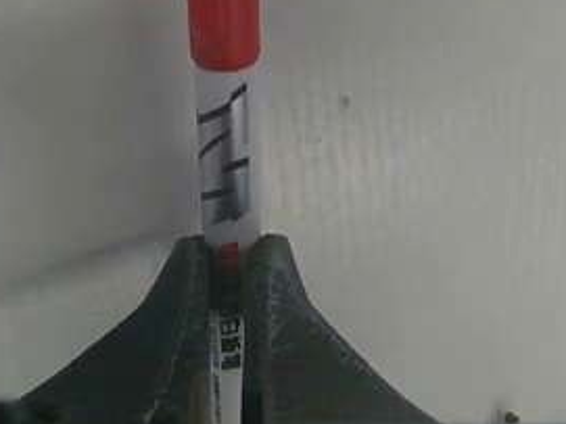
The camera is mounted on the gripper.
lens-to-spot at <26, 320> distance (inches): 6.2
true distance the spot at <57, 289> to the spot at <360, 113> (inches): 2.7
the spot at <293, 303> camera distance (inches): 4.3
